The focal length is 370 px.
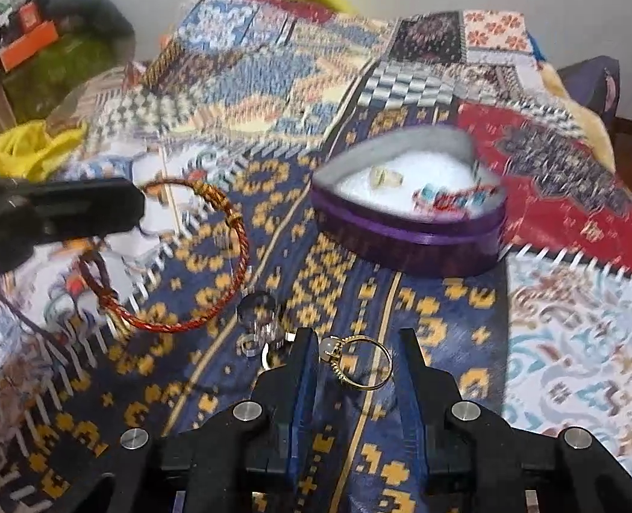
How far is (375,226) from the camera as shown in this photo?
0.541 feet

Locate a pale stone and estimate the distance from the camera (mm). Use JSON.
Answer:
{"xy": [362, 360], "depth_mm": 146}

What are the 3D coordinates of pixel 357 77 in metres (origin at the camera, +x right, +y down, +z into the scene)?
(0.038, -0.176, 0.335)

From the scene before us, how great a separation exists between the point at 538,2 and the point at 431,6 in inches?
16.51

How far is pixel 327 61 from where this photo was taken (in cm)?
36.8

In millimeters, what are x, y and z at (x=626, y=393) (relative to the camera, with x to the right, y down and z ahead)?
(122, 56, 102)

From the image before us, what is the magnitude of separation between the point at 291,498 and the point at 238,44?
656 millimetres

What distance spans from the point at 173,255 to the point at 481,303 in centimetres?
17.0

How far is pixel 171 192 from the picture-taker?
266mm

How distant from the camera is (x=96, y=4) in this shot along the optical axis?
115.5 cm

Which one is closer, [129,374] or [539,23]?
[129,374]

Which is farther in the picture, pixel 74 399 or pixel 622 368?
pixel 74 399

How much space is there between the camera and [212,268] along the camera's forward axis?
0.659 feet

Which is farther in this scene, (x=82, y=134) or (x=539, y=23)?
(x=539, y=23)

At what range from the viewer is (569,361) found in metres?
0.117

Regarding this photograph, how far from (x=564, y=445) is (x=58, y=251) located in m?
0.250

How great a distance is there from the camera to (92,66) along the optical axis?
131.9cm

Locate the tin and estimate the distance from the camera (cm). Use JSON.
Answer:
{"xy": [410, 236], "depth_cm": 15.6}

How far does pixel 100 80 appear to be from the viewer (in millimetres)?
965

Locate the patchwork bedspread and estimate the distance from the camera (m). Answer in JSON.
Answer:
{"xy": [603, 345], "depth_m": 0.117}
